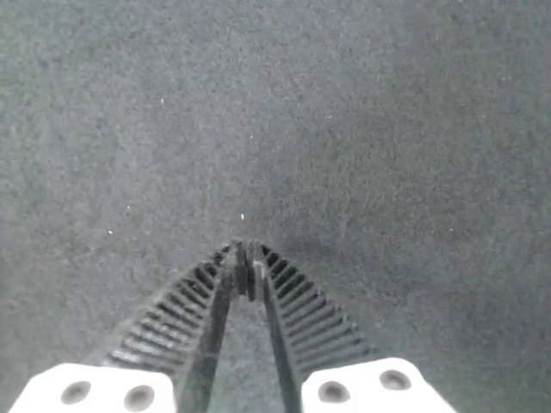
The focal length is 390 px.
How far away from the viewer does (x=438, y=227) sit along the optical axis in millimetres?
128

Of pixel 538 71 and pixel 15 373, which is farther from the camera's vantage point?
pixel 15 373

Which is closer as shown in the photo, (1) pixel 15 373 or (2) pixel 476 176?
(2) pixel 476 176

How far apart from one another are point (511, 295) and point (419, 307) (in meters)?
0.029

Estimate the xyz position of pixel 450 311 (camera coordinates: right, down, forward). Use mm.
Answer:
(60, 37, 130)

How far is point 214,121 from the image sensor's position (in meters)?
0.132

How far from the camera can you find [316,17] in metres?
0.127

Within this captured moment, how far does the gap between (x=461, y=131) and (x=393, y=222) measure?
0.036m

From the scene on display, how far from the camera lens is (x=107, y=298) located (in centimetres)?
14.1

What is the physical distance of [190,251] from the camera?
0.136m

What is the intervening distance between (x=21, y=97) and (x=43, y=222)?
0.147 feet

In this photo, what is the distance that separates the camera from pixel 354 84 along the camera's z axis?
0.418ft

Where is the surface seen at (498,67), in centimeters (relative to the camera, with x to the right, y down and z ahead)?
(7.1, -4.1, 12.2)

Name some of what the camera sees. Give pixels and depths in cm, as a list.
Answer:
- black tabletop (362, 120): 12.8 cm

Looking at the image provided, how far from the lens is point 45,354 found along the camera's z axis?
0.145 m

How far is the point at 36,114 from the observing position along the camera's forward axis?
13.9 centimetres

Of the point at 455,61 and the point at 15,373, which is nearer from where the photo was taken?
the point at 455,61

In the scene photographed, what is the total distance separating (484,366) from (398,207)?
0.199ft
